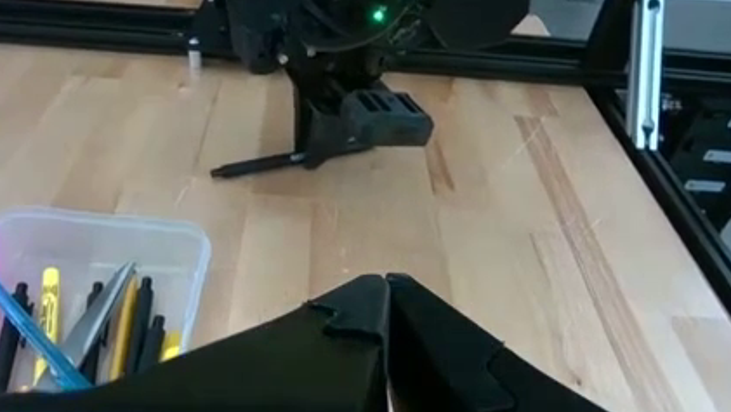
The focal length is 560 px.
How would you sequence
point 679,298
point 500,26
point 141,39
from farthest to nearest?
1. point 141,39
2. point 679,298
3. point 500,26

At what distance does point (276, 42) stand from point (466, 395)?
314 mm

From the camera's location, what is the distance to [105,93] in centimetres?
48.9

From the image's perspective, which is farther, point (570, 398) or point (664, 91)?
point (664, 91)

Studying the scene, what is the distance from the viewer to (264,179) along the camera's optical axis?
0.429m

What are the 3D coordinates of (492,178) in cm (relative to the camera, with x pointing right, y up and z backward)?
(10.2, 2.3, -46.8)

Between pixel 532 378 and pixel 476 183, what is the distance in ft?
1.313

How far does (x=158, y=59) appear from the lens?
0.541 meters

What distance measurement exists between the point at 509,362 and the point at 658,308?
0.362 m

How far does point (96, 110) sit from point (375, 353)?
0.471m

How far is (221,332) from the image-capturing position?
323 millimetres

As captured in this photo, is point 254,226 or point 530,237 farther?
point 530,237

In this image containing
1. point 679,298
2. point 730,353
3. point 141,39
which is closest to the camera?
point 730,353

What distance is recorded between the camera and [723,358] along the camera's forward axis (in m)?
0.363

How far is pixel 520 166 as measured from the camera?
48.6 centimetres

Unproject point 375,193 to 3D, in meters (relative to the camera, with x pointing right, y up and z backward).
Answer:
(0.007, 0.009, -0.433)

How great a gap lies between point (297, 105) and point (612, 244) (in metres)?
0.251

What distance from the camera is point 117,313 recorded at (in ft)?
1.039

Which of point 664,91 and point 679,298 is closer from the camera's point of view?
point 679,298

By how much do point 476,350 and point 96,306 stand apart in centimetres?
28.9

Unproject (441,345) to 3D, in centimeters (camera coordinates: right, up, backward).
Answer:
(1.0, -1.9, -7.7)

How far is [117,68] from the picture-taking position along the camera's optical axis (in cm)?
52.1

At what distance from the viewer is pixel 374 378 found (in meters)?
0.065
